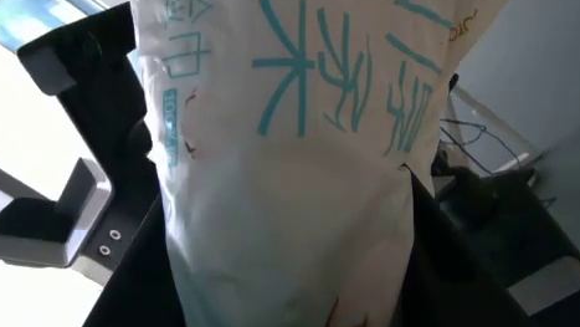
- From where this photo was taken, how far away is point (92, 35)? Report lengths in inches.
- It's 7.7 inches away.
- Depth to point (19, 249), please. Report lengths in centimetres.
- It's 27.7 centimetres away.
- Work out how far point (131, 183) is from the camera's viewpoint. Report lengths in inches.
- The depth is 9.7 inches.
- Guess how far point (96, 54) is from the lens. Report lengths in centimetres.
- 19.9 centimetres, roughly.
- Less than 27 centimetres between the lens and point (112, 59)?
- Yes.
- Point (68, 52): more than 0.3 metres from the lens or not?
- No.
